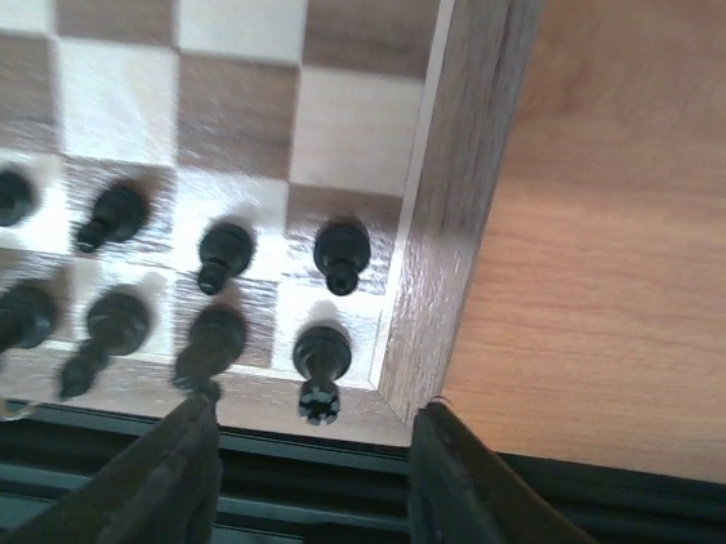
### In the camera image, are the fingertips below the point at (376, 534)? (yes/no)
no

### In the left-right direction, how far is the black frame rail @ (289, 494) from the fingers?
1.3 cm to the left

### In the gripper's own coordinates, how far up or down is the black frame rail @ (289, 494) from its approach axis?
11.6 cm down

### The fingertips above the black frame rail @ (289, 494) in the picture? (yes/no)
yes

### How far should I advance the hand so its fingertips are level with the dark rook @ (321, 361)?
4.2 cm

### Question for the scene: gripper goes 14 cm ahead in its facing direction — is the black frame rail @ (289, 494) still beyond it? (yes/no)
no

